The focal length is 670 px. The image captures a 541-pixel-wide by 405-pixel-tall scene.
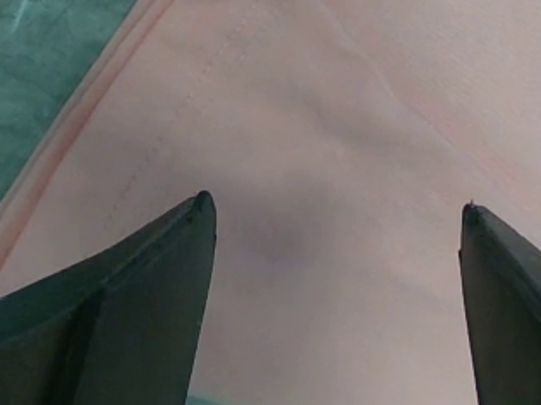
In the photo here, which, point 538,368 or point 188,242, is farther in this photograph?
point 188,242

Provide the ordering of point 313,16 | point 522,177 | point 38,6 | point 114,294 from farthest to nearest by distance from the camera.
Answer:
1. point 522,177
2. point 313,16
3. point 38,6
4. point 114,294

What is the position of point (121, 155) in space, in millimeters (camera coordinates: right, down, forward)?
(-41, -13, 192)

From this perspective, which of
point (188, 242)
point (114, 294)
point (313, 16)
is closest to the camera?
point (114, 294)

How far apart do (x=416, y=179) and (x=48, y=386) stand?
0.178m

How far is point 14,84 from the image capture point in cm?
17.8

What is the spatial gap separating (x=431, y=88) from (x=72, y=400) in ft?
0.576

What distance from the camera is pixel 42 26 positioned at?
0.176m

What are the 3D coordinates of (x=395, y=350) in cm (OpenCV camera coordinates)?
(4.8, 5.6, 25.7)

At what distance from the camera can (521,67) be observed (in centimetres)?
24.3

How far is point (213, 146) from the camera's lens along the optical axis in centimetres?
20.3

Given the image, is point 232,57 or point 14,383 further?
point 232,57

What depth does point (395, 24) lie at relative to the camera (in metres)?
0.216

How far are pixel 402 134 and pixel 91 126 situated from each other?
0.103 m

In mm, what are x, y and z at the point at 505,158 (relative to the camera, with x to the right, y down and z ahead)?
(92, -17, 253)

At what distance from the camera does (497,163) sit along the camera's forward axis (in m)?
0.252

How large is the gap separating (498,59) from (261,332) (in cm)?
12.9

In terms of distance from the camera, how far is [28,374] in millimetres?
75

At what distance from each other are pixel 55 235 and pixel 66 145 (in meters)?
0.024

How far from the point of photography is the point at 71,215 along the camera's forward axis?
190 mm

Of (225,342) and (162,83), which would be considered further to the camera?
(225,342)

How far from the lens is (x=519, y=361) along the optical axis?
94 millimetres

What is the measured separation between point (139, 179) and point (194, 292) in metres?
0.067
